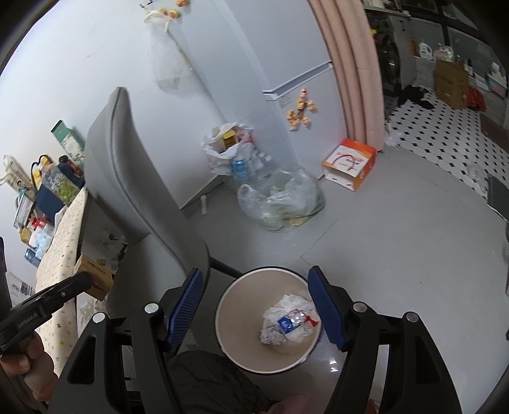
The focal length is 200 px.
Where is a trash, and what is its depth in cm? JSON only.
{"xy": [283, 200], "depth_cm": 82.9}
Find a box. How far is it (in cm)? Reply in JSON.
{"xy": [347, 167], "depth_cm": 88.5}
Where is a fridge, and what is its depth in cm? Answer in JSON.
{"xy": [253, 53], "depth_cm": 48.8}
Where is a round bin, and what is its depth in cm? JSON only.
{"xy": [257, 291], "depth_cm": 49.5}
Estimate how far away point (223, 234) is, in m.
1.103
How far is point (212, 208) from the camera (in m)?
1.265
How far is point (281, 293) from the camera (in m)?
0.552
